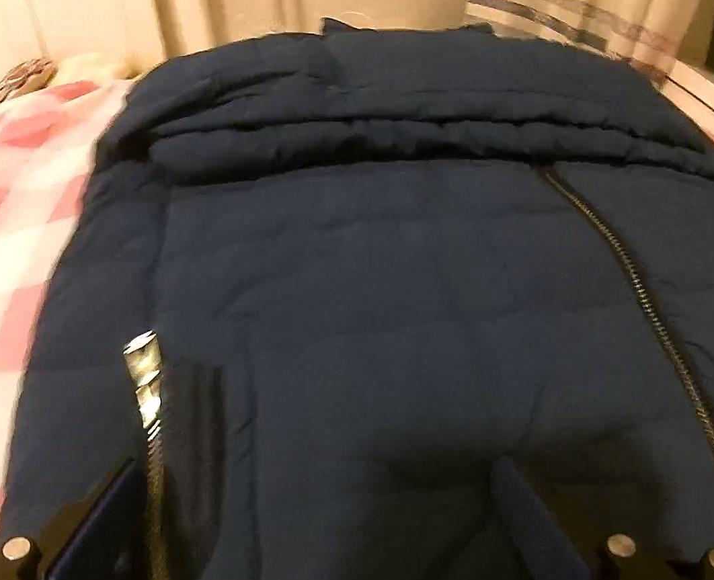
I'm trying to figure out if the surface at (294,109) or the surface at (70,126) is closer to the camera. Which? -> the surface at (294,109)
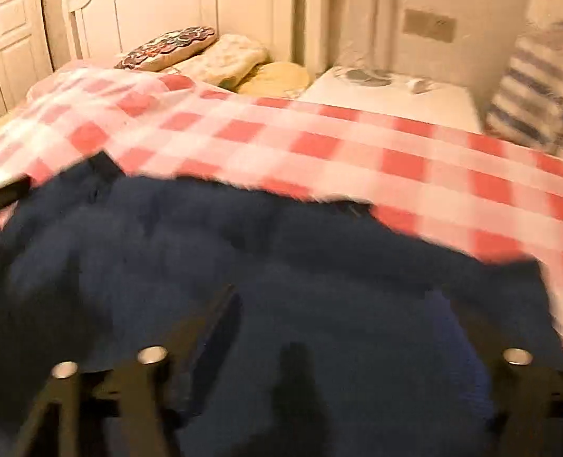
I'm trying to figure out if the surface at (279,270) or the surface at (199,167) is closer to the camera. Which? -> the surface at (279,270)
